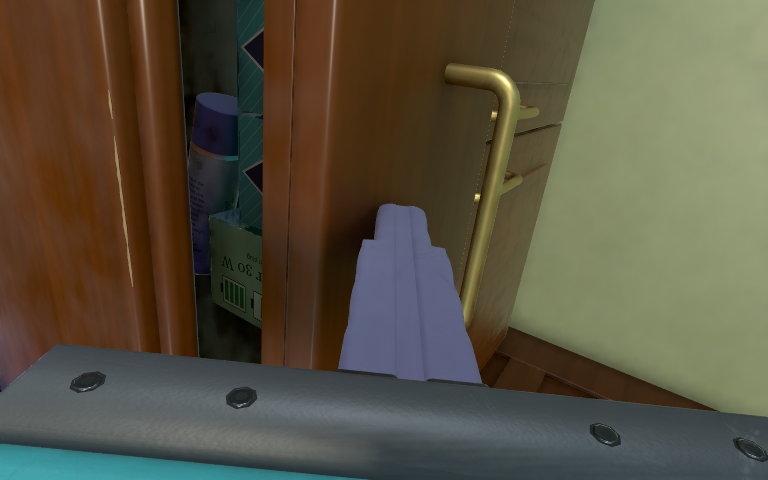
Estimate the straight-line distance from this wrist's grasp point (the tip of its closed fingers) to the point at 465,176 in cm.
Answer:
9.7

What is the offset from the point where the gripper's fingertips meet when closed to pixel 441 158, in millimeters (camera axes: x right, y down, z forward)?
(25, -40, 38)

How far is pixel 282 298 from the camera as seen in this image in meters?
0.197

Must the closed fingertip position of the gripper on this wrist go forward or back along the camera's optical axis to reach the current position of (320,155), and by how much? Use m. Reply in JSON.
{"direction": "back", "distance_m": 0.045}

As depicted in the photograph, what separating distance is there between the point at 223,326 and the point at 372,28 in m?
0.421

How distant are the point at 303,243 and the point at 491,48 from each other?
16.8cm

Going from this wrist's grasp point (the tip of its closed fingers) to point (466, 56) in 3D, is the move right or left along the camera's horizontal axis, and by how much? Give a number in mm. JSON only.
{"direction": "right", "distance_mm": 36}

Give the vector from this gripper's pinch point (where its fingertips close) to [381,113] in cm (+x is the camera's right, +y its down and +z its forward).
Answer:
(-0.8, -4.7, -2.6)

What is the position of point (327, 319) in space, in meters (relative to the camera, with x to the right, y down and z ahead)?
(-0.025, 0.035, 0.195)

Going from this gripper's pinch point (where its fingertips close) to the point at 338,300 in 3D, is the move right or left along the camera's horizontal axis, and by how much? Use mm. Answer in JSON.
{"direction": "left", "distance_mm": 27}

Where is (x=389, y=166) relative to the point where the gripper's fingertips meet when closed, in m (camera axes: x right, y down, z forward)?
(-0.005, -0.028, -0.008)

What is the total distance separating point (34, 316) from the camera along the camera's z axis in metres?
0.238

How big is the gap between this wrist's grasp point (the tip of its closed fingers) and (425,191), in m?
0.042

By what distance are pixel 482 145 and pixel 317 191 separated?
163mm

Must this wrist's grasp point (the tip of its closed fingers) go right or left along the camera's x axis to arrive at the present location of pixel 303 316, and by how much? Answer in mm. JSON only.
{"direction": "left", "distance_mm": 42}

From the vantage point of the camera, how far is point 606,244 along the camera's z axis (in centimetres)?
84.2

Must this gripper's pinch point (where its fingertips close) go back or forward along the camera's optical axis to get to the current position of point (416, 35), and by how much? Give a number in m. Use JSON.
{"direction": "back", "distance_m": 0.022}

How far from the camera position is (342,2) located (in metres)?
0.144

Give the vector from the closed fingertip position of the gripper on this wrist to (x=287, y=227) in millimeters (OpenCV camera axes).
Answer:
(-47, 0, -25)

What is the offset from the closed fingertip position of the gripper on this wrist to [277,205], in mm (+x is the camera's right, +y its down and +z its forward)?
(-51, -9, -26)
